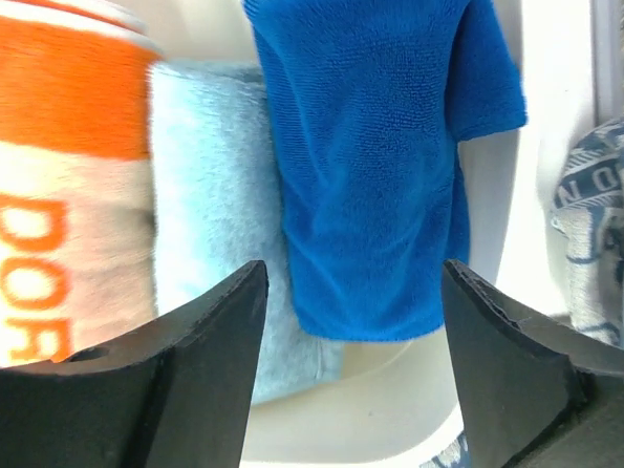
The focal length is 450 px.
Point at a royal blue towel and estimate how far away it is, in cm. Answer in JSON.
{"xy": [391, 75], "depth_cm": 16.9}
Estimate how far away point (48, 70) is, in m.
0.175
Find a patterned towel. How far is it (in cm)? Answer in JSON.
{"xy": [614, 216], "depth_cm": 22.8}
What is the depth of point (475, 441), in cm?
10.8
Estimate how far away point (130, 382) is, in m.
0.061
